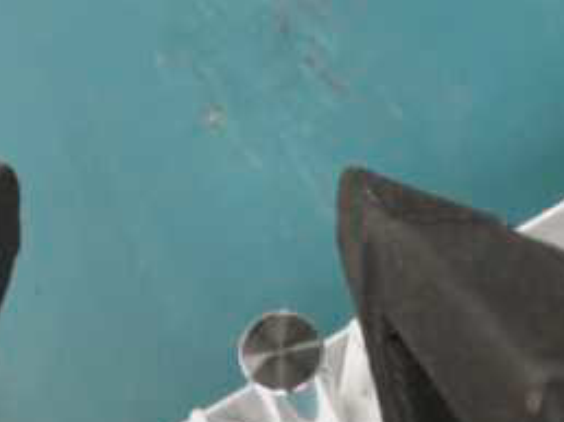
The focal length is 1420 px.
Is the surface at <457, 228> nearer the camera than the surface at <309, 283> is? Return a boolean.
true
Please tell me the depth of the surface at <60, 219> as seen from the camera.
0.308 m
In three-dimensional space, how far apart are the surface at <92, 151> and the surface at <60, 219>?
0.017 m
